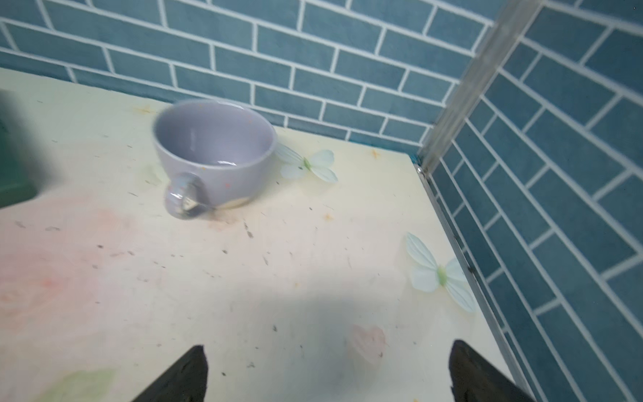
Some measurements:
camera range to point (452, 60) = 41.3 centimeters
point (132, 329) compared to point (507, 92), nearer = point (132, 329)
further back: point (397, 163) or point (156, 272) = point (397, 163)
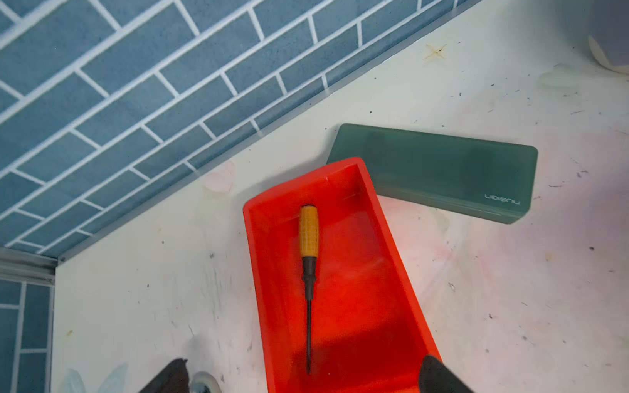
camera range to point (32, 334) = 37.5 centimeters
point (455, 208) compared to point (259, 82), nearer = point (455, 208)
